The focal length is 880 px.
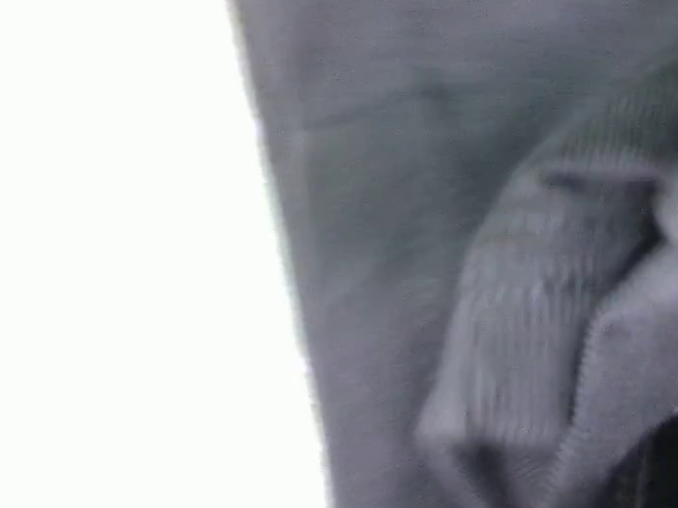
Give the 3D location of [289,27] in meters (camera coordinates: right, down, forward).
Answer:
(-0.007, -0.032, 0.125)

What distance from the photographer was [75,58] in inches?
5.02

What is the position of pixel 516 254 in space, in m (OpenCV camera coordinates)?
(0.024, 0.000, 0.118)

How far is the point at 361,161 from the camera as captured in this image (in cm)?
12.9

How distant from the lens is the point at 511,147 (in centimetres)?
12.6

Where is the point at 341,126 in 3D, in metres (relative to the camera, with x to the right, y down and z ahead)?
(0.000, -0.018, 0.128)

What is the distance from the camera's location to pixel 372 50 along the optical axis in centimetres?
12.5

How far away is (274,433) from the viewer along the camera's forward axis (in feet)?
0.467

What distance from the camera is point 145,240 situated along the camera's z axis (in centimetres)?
13.4

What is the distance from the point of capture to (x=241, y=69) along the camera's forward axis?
128 millimetres

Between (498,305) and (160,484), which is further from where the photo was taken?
(160,484)

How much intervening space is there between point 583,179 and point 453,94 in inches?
0.89

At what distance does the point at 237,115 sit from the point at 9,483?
0.068 meters

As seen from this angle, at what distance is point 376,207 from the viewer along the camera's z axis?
130mm

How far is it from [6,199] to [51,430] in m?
0.037

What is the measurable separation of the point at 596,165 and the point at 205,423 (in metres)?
0.072

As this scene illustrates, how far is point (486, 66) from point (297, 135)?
0.029 m

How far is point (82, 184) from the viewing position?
0.132 m

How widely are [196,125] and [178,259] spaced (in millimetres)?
21
